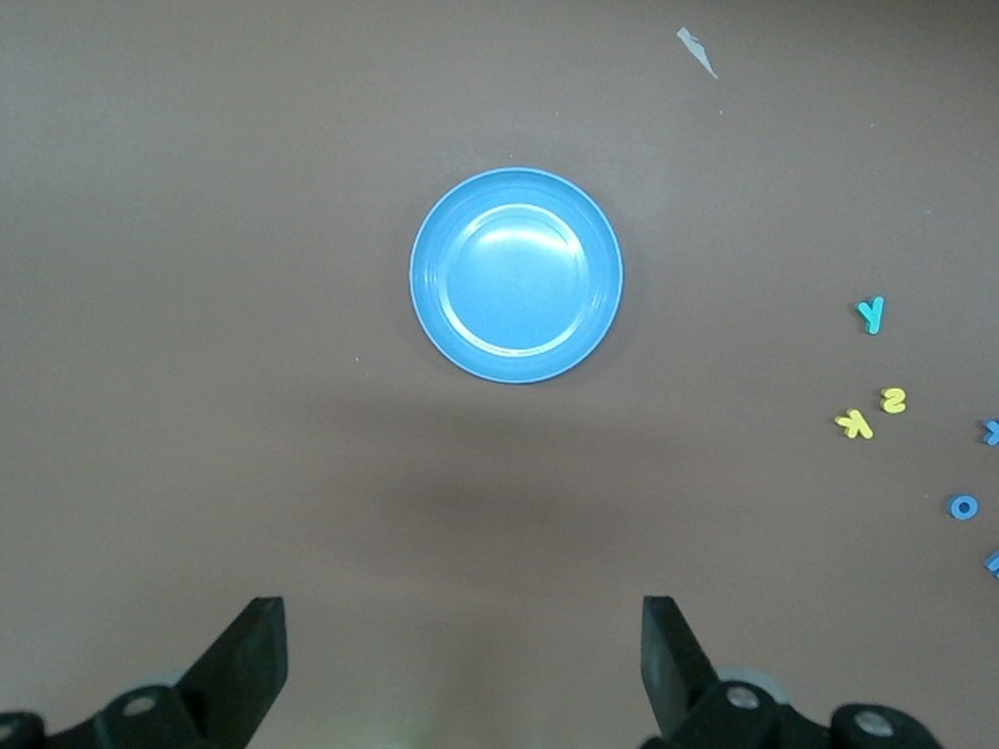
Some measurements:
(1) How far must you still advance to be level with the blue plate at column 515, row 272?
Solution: Still 16.6 in.
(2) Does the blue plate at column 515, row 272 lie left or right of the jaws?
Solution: right
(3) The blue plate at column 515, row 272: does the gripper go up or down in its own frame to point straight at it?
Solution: Move up.
